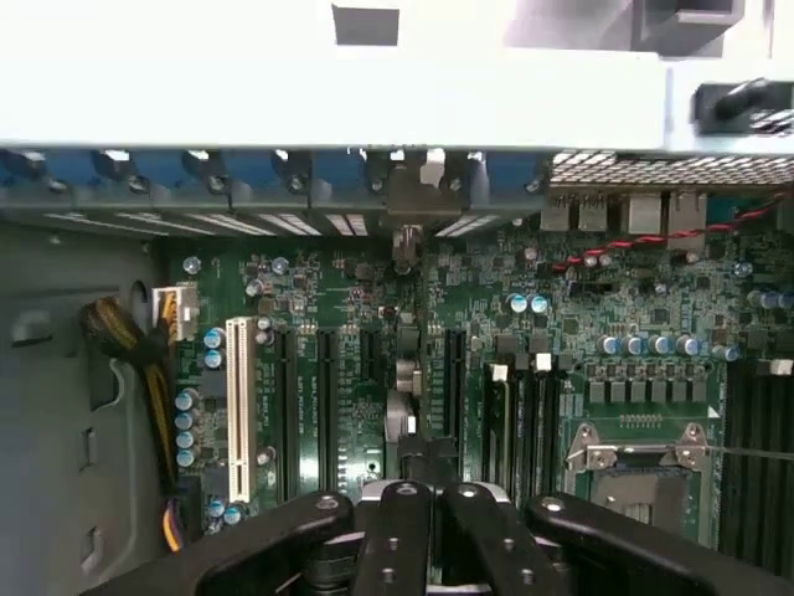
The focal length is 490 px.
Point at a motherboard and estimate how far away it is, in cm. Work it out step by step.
Location: (572, 379)
Endpoints: (176, 359), (726, 374)
Apparent size = √((726 - 176)² + (374 - 359)²) = 550 px
True size ≈ 27.5 cm
Depth = focal length × true size / apparent size = 490 × 27.5 / 550 = 24.5 cm
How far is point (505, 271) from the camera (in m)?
0.239
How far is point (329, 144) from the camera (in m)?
0.085
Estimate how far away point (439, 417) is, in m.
0.240
